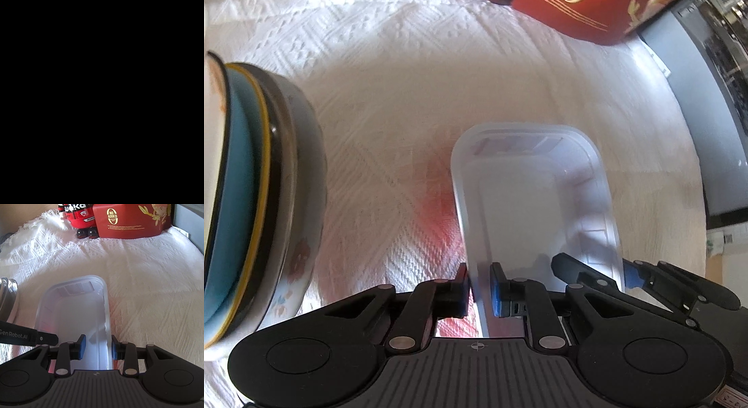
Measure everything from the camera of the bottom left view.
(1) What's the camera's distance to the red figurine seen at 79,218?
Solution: 24.2 cm
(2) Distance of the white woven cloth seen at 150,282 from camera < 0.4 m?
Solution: yes
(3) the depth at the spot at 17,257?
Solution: 32.4 cm
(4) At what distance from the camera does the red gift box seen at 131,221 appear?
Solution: 23.2 cm
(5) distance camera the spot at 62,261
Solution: 28.1 cm
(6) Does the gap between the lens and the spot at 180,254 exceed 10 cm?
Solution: yes
